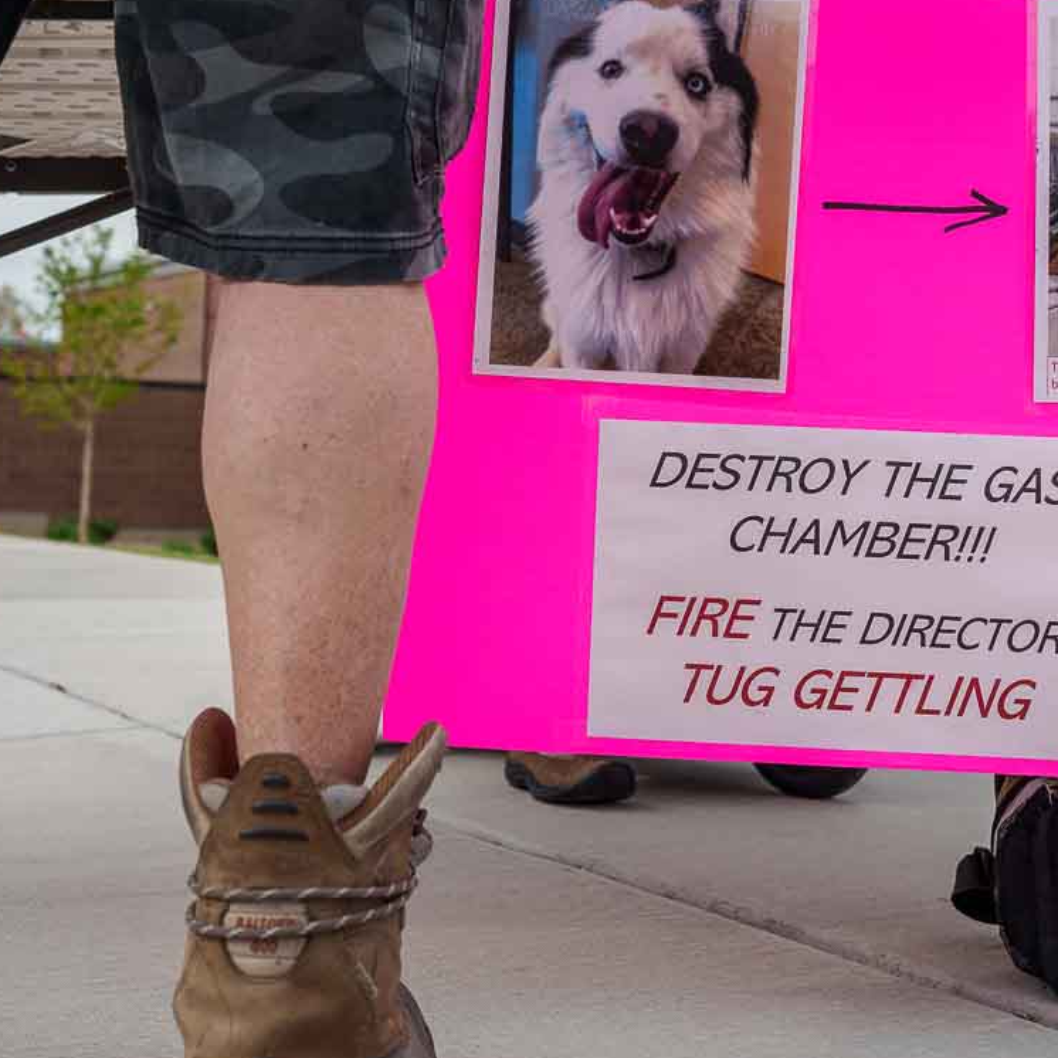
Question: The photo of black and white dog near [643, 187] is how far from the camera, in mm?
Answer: Somewhere near 1391 mm.

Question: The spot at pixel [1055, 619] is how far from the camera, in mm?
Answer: Somewhere near 1362 mm.

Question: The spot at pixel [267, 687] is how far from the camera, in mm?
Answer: Somewhere near 995 mm.

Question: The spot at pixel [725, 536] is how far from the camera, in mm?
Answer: Somewhere near 1379 mm.

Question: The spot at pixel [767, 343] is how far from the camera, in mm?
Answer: Somewhere near 1381 mm.

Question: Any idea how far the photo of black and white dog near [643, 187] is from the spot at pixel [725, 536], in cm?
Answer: I'd say 24.1 cm.

